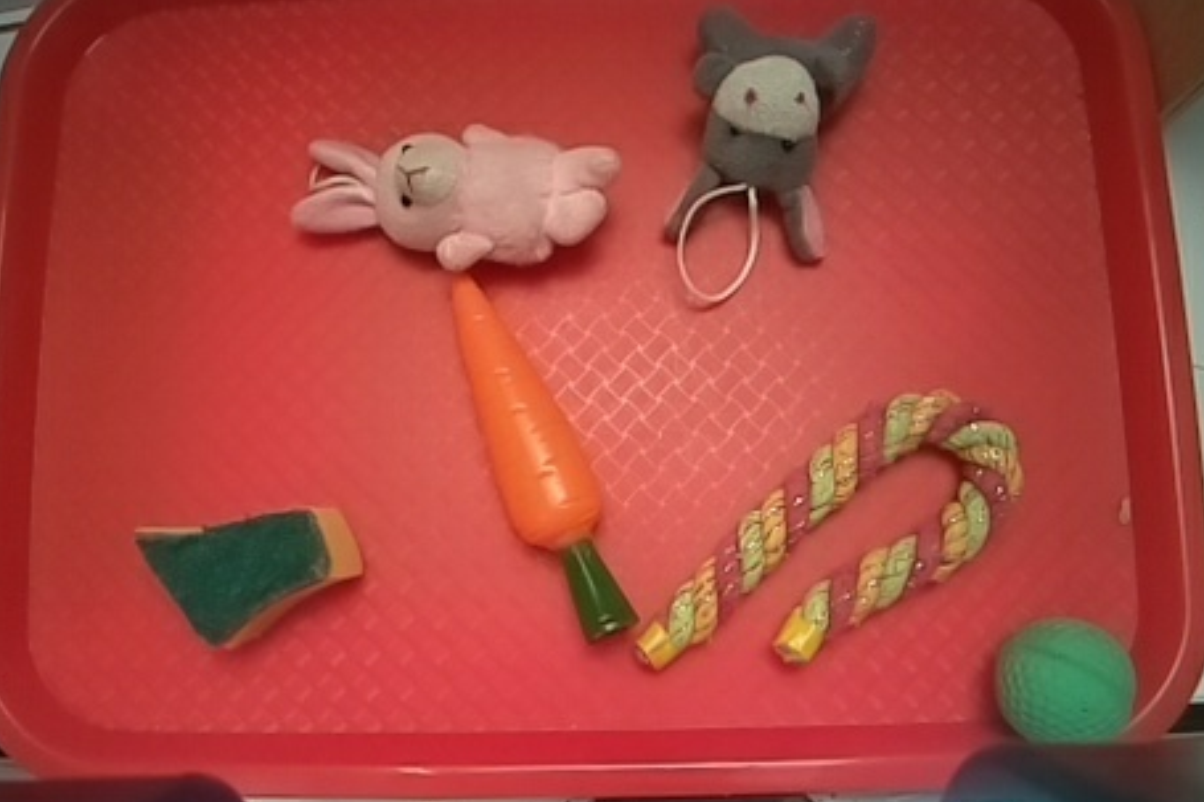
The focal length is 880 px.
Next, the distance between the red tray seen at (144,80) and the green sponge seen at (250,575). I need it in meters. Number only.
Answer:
0.208
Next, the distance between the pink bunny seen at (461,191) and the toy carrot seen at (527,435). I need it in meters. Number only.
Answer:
0.082
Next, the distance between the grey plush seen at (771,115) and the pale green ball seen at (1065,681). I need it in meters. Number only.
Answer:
0.198
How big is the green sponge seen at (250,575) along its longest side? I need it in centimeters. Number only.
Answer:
6.2
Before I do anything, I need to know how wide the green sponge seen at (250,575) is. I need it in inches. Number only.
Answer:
1.5
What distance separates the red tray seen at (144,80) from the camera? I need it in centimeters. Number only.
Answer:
32.8
